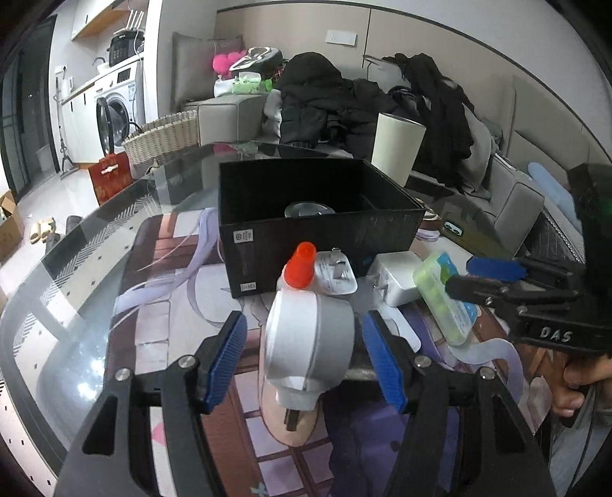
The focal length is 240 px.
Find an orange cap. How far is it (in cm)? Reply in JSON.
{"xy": [300, 266], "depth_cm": 12.7}
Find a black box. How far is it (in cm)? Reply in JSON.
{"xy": [377, 218], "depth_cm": 18.0}
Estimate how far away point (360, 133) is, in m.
0.760
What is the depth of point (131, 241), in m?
0.224
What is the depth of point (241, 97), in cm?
70.6
